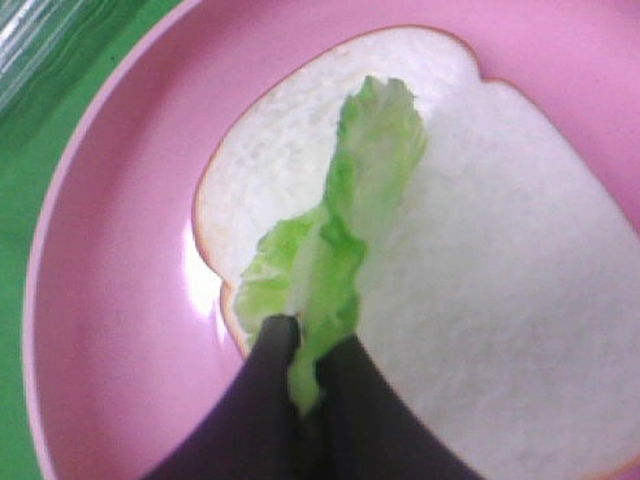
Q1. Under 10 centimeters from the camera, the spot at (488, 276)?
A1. No.

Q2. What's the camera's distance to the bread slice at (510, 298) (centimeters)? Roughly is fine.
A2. About 16 centimeters.

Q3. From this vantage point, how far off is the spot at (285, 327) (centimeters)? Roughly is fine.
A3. Close to 11 centimeters.

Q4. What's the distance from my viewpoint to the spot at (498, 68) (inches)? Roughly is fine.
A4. Maybe 7 inches.

